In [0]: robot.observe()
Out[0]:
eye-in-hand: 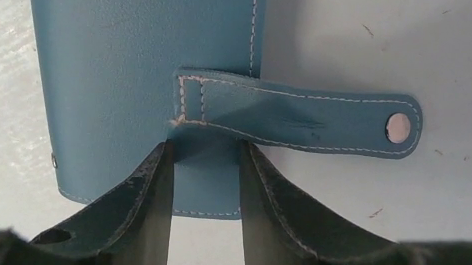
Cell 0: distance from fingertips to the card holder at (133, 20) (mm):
51
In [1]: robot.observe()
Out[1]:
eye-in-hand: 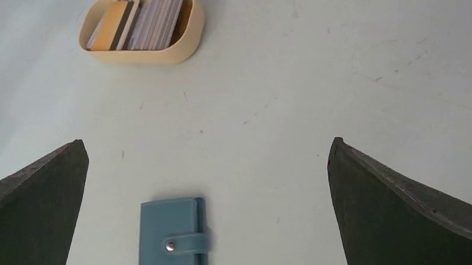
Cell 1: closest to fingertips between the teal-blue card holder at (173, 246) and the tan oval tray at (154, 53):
teal-blue card holder
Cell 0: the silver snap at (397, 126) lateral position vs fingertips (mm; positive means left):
-58
